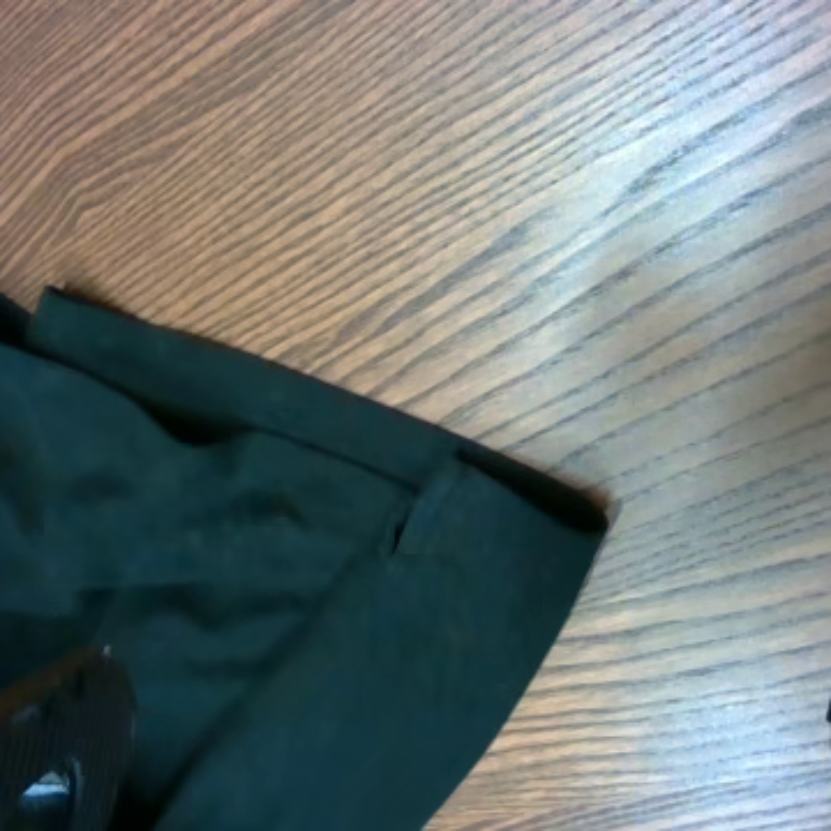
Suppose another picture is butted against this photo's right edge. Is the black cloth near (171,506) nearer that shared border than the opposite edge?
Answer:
no
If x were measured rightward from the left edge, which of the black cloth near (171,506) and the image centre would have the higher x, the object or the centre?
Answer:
the centre
